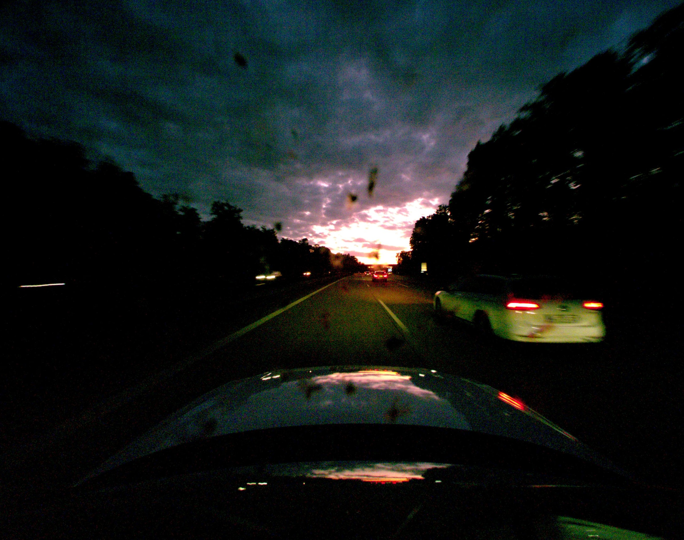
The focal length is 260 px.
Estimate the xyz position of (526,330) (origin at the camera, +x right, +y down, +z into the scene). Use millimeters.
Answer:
(2811, 955, 3999)

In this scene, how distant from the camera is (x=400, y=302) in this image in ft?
39.7

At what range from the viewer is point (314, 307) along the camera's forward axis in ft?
34.1

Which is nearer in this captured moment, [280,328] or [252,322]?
[280,328]

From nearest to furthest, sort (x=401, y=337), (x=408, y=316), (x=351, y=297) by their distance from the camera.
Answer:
(x=401, y=337) → (x=408, y=316) → (x=351, y=297)

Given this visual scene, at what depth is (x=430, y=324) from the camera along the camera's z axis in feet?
23.0

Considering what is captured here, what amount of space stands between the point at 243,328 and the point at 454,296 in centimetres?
568

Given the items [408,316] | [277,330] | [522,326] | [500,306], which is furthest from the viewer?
[408,316]

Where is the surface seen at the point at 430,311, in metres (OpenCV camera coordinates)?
(3.01, 1.52, 9.19)

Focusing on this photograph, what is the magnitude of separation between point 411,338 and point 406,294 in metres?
10.6

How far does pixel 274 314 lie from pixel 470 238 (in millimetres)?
65782

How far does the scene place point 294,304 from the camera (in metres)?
11.5

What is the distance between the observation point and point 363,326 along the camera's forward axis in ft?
22.3

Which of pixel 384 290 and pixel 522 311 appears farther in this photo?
pixel 384 290

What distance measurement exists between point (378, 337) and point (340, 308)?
174 inches

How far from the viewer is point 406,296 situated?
14.8 m

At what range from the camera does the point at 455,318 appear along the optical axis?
685 centimetres

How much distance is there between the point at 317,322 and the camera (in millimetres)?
7542

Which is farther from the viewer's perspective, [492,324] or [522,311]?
[492,324]

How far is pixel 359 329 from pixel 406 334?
122 cm

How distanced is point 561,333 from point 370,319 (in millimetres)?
4945

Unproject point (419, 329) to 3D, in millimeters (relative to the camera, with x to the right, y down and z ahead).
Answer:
(1827, 1513, 6429)

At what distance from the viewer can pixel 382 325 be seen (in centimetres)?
704
